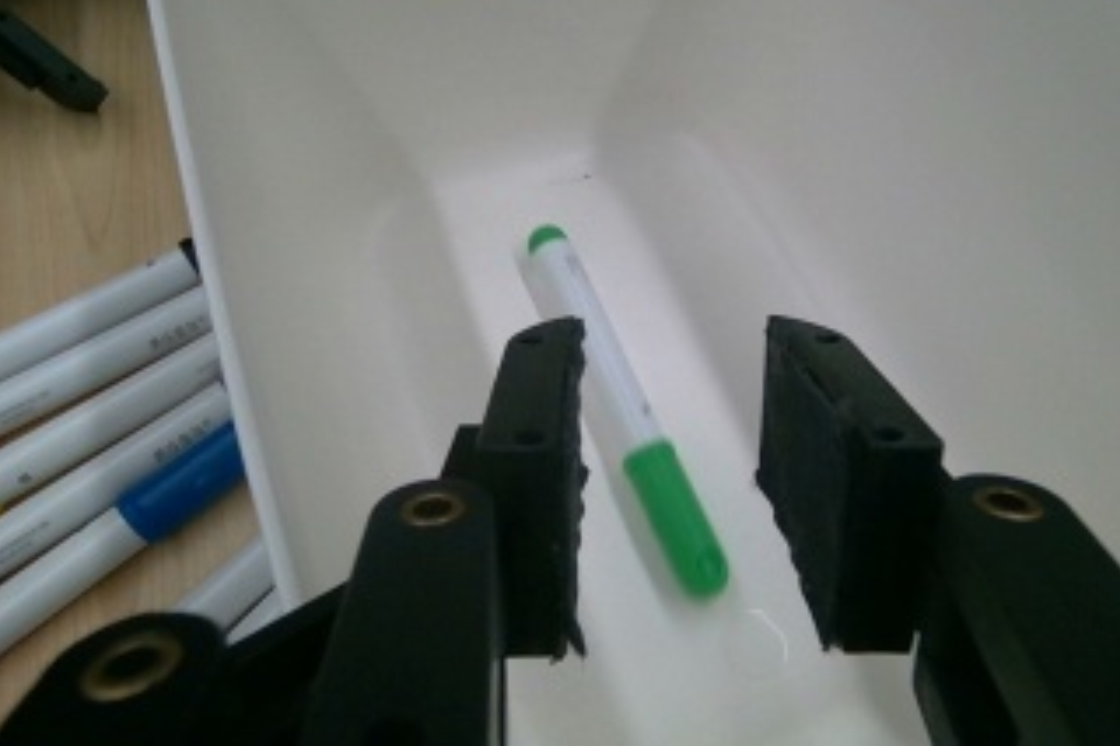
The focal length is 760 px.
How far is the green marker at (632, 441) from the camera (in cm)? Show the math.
Actual span ≈ 13.6 cm
Endpoints: (530, 236), (708, 593)
Span in the image = √((708 - 530)² + (593 - 236)²) = 399 px
Distance = focal length × actual span / span in the image = 760 × 13.6 / 399 = 25.9 cm
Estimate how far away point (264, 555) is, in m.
0.212
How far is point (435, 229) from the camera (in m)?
0.280
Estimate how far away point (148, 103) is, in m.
0.307
